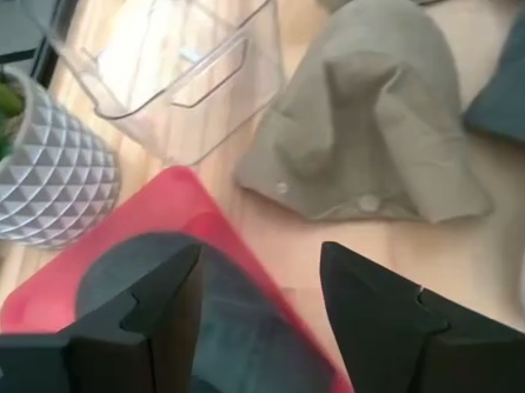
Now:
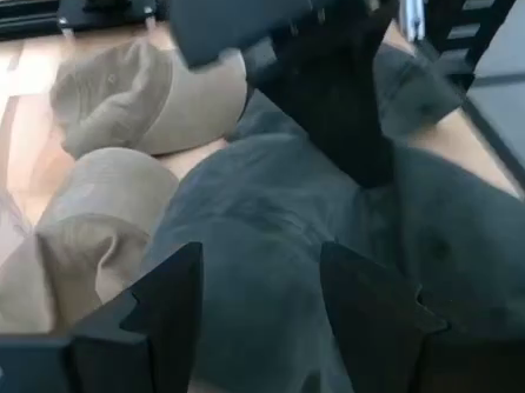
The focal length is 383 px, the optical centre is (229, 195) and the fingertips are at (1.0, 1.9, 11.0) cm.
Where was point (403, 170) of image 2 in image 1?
out of view
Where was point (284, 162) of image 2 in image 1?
out of view
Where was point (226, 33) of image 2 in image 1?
out of view
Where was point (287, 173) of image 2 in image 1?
out of view
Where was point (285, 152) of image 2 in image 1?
out of view
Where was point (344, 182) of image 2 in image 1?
out of view
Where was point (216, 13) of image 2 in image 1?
out of view
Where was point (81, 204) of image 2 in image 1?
[358, 43]
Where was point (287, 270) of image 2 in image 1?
out of view
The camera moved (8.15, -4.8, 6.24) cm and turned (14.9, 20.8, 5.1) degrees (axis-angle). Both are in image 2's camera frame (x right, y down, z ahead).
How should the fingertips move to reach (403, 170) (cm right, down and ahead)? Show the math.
Same point in image 1: out of view, so can't triangulate
Estimated depth: about 18.2 cm
Right of the camera = (x - centre x) * depth / focal length = (403 - 229) * 18.2 / 383 = 8.3 cm
Down from the camera = (y - centre y) * depth / focal length = (170 - 195) * 18.2 / 383 = -1.2 cm
Offset = (right, down, depth) - fingertips = (8.3, -1.2, 18.2) - (1.0, 1.9, 11.0) = (7.3, -3.1, 7.2) cm
Between the fingers? no
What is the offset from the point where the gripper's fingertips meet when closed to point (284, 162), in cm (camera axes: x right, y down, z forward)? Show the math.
Same point in image 1: out of view, so can't triangulate
Estimated depth: about 17.2 cm
Right of the camera = (x - centre x) * depth / focal length = (284 - 229) * 17.2 / 383 = 2.5 cm
Down from the camera = (y - centre y) * depth / focal length = (162 - 195) * 17.2 / 383 = -1.5 cm
Offset = (right, down, depth) - fingertips = (2.5, -1.5, 17.2) - (1.0, 1.9, 11.0) = (1.5, -3.4, 6.2) cm
Between the fingers? no
